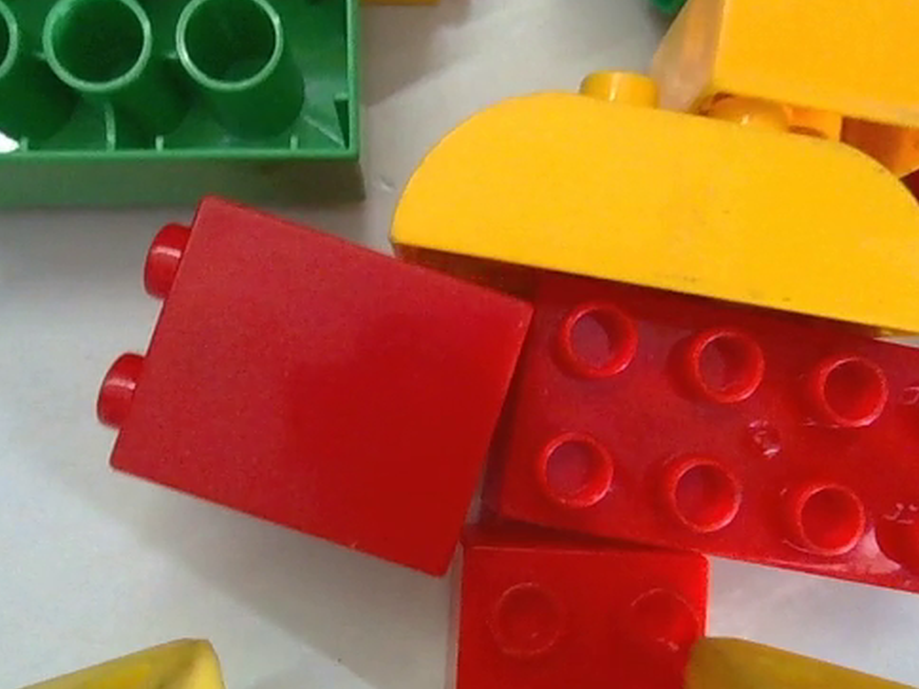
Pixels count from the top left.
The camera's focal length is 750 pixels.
Q1. Suppose a robot labels objects in order along a horizontal pass, and the red block at [316, 390] gets a later label than the red lego at [578, 633]. Did it start at the left or right? Format: JSON
A1. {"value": "right"}

Q2. Is the red lego at [578, 633]'s center x pixel coordinate greater than the red block at [316, 390]'s? Format: JSON
A2. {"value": "yes"}

Q3. If a scanner read this picture from top to bottom, which of the green brick at [12, 76] or the red block at [316, 390] would get scanned last? Format: JSON
A3. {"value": "the red block"}

Q4. If this photo were flipped upside down, would the green brick at [12, 76] appear above the red block at [316, 390]? Format: JSON
A4. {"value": "no"}

